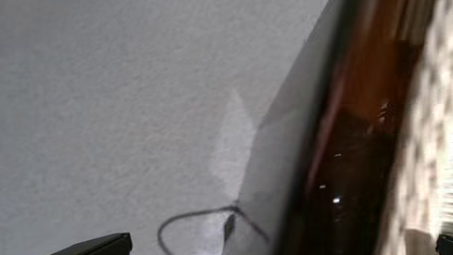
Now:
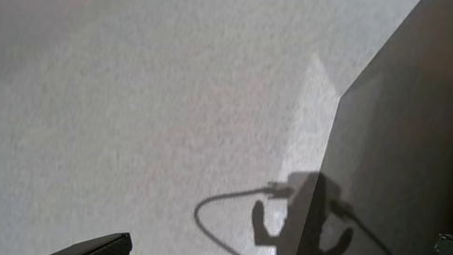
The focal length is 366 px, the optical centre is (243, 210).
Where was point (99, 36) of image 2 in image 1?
[28, 62]
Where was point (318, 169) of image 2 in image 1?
[236, 195]
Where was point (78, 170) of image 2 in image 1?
[1, 193]
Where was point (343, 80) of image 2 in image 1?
[259, 114]
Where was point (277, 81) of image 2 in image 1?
[200, 112]
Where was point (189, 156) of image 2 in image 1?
[115, 181]
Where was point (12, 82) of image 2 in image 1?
out of view
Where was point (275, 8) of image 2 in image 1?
[199, 46]
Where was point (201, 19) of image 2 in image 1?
[130, 51]
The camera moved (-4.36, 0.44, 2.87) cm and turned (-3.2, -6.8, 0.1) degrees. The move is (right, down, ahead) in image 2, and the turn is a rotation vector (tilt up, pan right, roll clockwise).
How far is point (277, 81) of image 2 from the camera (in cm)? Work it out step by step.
Match in image 1: (200, 112)
Lens distortion: small
Corrected for the turn = (200, 112) rotated by (3.2, 6.8, -0.1) degrees = (243, 91)
Disparity in x = 243 − 277 = -34 px
Pixels from centre = 243 − 243 = 0 px
Depth = (focal length × move right − pixels from centre × move ahead) / disparity = (366 × (-4.36) − 0 × 2.87) / (-34) = (-1595.76 − 0) / (-34) = -1595.76 / (-34) = 46.9 cm
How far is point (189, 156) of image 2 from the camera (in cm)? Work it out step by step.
Match in image 1: (115, 181)
Lens distortion: small
Corrected for the turn = (115, 181) rotated by (3.2, 6.8, -0.1) degrees = (161, 162)
Disparity in x = 161 − 189 = -28 px
Pixels from centre = 161 − 243 = -82 px
Depth = (focal length × move right − pixels from centre × move ahead) / disparity = (366 × (-4.36) − (-82) × 2.87) / (-28) = (-1595.76 − (-235.34)) / (-28) = -1360.42 / (-28) = 48.6 cm
